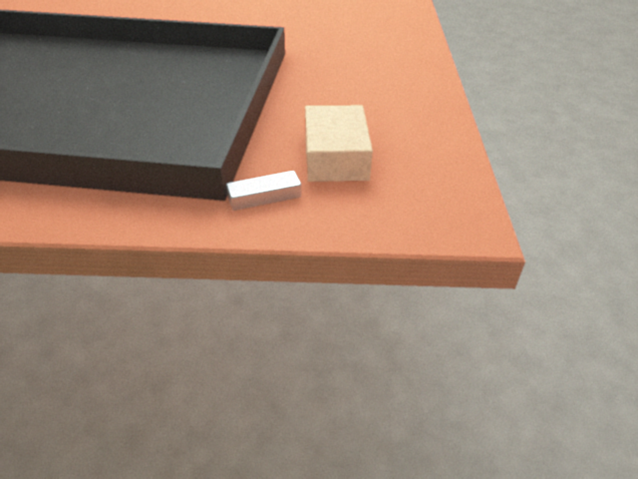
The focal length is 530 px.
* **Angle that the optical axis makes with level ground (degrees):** 43
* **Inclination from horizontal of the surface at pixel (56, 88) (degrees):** 0
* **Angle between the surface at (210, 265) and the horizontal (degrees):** 90
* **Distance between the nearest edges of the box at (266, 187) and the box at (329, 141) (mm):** 10
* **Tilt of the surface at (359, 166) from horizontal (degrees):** 90
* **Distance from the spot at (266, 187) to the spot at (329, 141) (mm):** 60
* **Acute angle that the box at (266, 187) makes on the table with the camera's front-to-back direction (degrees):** 70
